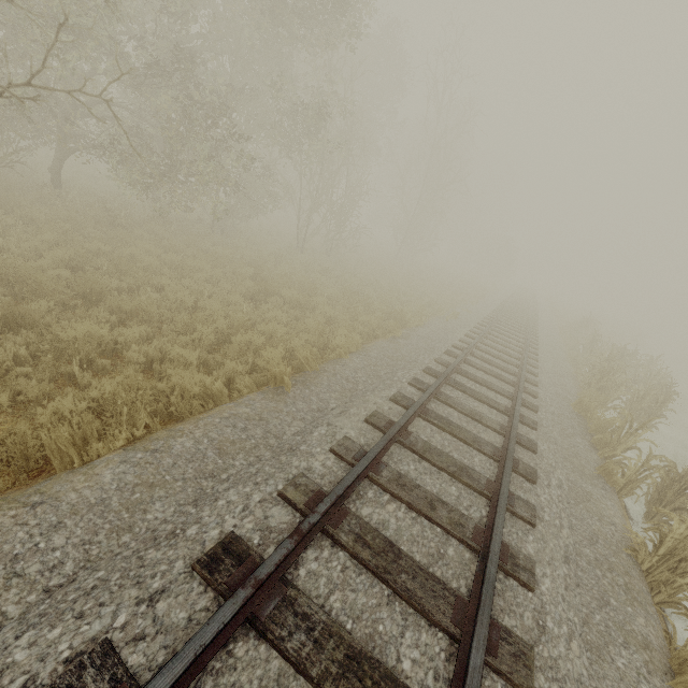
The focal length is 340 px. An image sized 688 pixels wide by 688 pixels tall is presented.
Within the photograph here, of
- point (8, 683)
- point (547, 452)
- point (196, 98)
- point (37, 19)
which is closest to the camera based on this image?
point (8, 683)

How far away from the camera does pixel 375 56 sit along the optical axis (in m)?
26.7

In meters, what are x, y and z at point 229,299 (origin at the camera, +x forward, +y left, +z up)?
(8.91, 2.96, 1.16)

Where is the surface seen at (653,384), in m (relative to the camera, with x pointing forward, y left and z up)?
(12.38, -11.13, -1.45)

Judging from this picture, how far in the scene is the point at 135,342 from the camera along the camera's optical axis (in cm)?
604

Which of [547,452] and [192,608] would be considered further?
[547,452]

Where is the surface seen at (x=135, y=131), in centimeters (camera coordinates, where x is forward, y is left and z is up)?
(1241, 751, 766)

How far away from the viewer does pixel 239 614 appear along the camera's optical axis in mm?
2363

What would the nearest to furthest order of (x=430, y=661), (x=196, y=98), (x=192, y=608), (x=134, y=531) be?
(x=192, y=608) < (x=430, y=661) < (x=134, y=531) < (x=196, y=98)

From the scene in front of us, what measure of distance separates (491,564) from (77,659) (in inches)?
125

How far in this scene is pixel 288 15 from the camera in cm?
1130

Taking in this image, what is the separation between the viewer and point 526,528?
165 inches

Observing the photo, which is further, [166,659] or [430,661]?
[430,661]

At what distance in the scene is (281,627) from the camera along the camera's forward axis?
2396 millimetres

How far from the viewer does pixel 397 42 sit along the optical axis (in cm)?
2584

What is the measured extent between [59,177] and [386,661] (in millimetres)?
16980

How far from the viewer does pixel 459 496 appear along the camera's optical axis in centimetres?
432

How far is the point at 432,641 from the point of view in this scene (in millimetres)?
2684

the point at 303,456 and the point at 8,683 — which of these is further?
the point at 303,456

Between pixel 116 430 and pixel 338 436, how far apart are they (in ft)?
8.74

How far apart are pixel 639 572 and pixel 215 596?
5284 mm

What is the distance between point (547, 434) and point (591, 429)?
2.25m

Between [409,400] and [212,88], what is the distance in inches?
464
